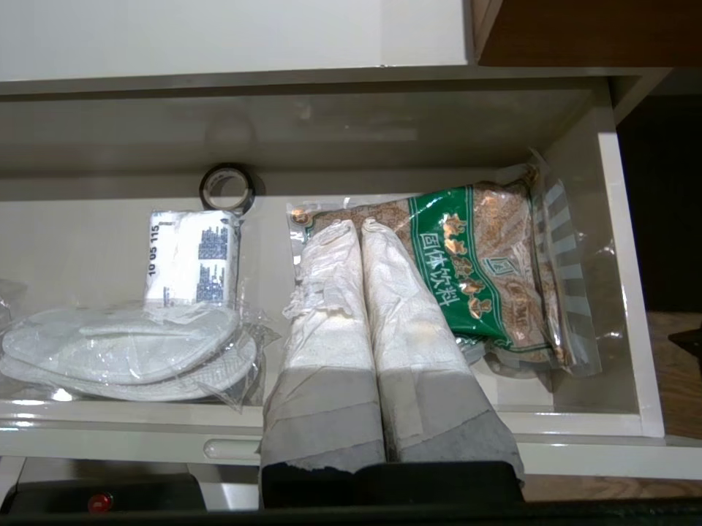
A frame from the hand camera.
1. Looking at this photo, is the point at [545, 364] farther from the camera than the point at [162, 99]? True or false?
true
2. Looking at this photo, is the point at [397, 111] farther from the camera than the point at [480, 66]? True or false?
true
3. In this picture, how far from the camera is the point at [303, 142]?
48.7 cm
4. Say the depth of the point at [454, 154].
52.0 cm
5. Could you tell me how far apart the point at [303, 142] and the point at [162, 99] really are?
14.7 cm
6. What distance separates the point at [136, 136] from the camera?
46.0 cm
